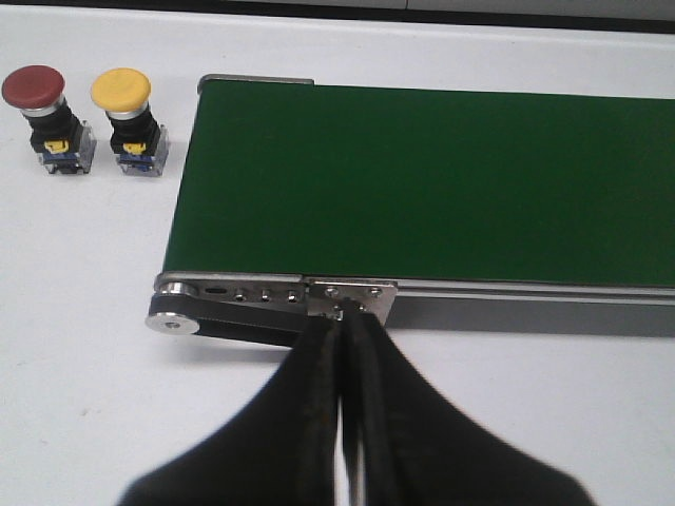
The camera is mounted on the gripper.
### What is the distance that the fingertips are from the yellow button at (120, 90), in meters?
0.297 meters

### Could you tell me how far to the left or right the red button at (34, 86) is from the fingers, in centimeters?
left 19.3 centimeters

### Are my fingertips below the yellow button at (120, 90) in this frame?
yes

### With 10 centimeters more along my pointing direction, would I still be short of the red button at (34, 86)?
yes

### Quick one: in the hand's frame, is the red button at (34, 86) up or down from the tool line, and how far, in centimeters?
up 4.0 centimeters

